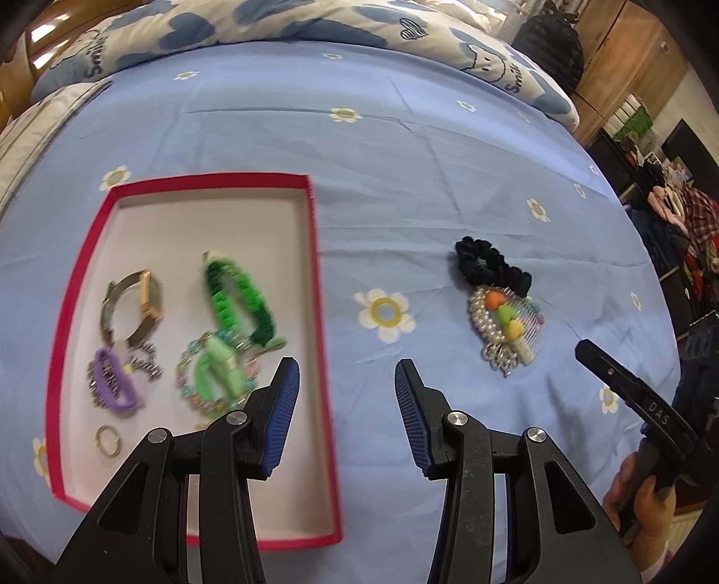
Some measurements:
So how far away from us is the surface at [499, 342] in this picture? 219 millimetres
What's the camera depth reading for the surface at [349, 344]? 200 millimetres
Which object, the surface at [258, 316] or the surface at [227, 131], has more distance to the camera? The surface at [227, 131]
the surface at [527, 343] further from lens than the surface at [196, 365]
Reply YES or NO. YES
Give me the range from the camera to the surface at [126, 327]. 164 millimetres
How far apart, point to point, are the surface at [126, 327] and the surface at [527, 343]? 346 millimetres
